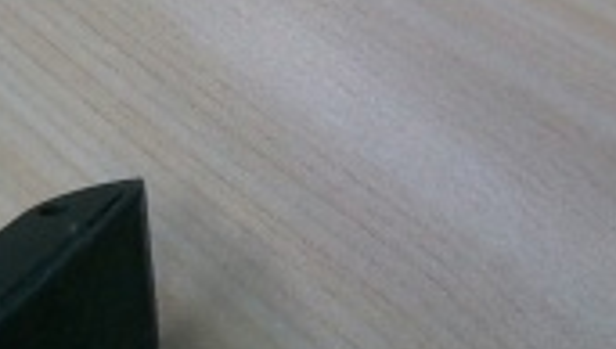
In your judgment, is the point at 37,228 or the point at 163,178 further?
the point at 163,178

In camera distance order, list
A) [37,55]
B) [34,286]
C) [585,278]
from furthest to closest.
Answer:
[37,55]
[585,278]
[34,286]

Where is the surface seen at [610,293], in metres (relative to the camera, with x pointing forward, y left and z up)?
(0.097, -0.039, -0.016)

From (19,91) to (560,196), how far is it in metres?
0.08

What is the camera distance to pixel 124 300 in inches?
3.07

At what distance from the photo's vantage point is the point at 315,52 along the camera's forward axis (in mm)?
121

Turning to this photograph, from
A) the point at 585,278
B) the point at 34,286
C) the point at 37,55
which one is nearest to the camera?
the point at 34,286

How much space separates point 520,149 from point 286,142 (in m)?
0.03

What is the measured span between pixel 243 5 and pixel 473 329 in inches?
2.47

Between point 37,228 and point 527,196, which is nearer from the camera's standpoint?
point 37,228

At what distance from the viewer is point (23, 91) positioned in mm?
125

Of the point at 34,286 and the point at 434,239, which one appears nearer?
the point at 34,286

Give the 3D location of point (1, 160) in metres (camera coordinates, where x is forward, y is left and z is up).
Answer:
(0.120, 0.043, 0.002)

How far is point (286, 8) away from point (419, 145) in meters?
0.03

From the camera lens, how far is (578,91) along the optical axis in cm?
11.1

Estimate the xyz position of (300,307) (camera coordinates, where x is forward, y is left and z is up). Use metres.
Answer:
(0.104, 0.001, -0.017)

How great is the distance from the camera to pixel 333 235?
107 millimetres

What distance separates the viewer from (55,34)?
0.13 m

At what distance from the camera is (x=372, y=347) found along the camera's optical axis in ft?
0.33

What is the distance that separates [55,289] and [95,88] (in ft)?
0.21

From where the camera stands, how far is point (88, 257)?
71 mm

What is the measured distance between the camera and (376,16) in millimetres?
122
